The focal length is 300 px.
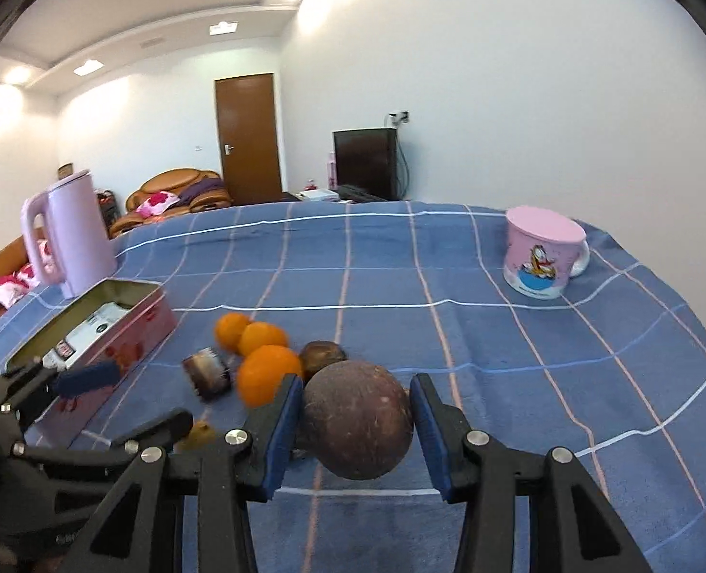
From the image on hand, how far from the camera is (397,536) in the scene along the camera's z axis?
0.347 ft

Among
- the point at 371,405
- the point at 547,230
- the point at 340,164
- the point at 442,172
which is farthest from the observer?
the point at 340,164

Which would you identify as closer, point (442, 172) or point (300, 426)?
point (300, 426)

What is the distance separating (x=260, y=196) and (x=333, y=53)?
266.3 centimetres

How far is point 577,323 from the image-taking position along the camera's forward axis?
0.25 meters

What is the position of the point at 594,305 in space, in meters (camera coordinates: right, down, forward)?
(0.278, 0.017, 0.256)

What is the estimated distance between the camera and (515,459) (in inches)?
2.41

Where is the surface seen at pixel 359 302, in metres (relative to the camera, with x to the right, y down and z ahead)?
(0.007, 0.016, 0.299)

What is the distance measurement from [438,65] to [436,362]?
5.025 feet

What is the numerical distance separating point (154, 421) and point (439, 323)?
232 mm

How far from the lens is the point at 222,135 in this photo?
3.56 meters

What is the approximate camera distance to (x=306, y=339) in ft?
0.83

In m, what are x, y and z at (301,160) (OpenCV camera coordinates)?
(-0.633, -1.568, 3.393)

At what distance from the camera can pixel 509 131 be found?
3.095ft

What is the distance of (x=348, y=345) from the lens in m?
0.24

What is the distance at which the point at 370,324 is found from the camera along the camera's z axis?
26.5 centimetres

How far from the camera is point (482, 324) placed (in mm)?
257

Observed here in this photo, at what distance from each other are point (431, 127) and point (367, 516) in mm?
1612

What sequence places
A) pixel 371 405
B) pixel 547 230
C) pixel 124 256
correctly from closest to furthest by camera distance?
pixel 371 405 < pixel 547 230 < pixel 124 256

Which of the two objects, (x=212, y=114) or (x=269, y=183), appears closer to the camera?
(x=212, y=114)

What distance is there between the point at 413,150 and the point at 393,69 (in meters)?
0.57

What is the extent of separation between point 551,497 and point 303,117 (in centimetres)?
360.4

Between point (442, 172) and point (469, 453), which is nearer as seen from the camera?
point (469, 453)
